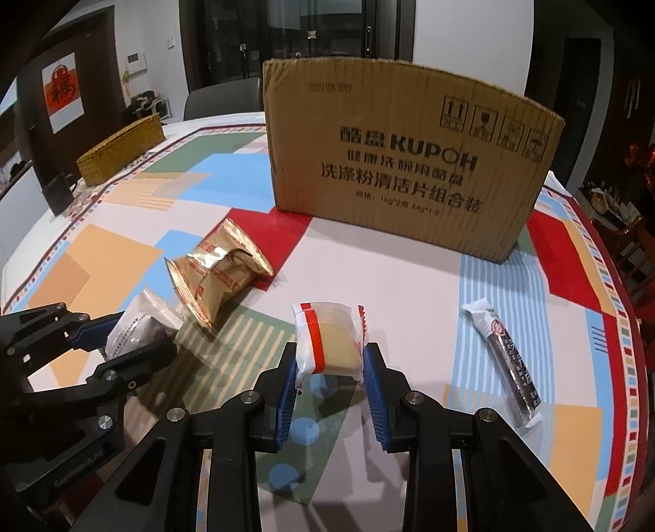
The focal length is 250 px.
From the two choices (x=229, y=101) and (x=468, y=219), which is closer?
(x=468, y=219)

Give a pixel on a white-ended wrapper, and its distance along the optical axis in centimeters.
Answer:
[506, 364], 13.1 centimeters

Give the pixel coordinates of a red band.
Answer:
(316, 339)

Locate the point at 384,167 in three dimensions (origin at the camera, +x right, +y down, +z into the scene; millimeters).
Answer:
(40, -87, 175)

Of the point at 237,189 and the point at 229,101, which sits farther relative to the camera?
the point at 229,101

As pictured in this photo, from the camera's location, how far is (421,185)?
0.176 metres

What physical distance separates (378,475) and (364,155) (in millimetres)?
213

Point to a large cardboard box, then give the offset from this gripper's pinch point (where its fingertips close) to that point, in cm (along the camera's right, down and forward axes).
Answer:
(410,163), offset (5.7, -12.4, 3.6)

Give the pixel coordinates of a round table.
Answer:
(410, 278)

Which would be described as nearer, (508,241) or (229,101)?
(508,241)

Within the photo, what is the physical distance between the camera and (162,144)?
0.511 meters

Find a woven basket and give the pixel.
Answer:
[119, 149]

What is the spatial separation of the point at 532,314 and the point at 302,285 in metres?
0.202

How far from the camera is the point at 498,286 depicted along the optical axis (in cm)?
18.9

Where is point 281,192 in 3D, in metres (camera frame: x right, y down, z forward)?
(-0.048, -0.085, 0.228)

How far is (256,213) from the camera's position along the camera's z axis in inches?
9.85

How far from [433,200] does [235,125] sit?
587mm

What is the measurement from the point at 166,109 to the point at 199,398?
2336 millimetres

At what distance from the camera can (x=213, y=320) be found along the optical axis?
0.160 metres

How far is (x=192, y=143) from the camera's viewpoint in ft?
1.502

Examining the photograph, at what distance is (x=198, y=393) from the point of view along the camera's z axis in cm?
13.6

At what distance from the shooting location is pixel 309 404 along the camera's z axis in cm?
13.6
